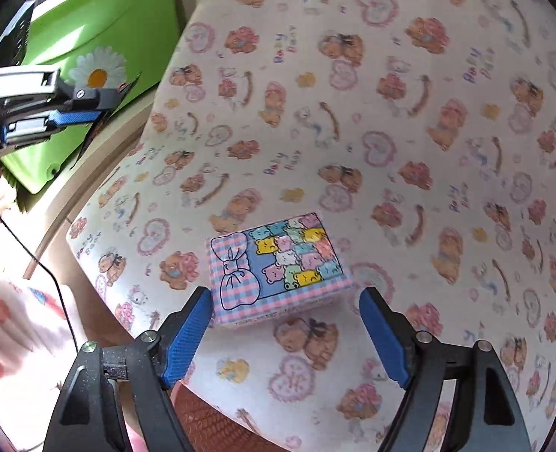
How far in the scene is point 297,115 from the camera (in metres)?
0.208

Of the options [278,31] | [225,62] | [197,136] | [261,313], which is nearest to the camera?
[261,313]

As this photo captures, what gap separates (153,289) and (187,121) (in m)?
0.216

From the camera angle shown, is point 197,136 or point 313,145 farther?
point 197,136

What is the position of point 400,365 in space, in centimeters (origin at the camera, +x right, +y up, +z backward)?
(4.1, -4.8, -6.0)

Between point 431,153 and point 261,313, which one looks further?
point 431,153

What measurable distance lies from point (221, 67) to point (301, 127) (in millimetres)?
110

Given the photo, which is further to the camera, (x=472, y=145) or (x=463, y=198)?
(x=463, y=198)

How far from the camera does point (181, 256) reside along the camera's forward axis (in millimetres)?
160

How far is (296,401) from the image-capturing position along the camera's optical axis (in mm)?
100

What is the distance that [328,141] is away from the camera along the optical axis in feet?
0.681

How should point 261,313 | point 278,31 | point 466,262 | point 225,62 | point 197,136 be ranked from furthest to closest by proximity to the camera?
point 197,136 → point 225,62 → point 278,31 → point 466,262 → point 261,313

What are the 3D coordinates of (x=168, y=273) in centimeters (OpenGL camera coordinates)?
(-8.1, -3.4, -15.4)

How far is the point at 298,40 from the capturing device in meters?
0.153

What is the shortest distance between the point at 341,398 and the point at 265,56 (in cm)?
27.5

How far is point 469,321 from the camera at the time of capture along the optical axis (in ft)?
0.350

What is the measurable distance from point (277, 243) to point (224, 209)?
0.240 feet

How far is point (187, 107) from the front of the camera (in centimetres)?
24.5

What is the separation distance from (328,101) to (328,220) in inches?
4.37

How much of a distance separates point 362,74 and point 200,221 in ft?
0.593

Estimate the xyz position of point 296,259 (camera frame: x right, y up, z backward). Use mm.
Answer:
(10, -18, -120)

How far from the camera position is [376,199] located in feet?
0.564

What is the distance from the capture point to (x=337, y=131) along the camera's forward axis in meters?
0.200
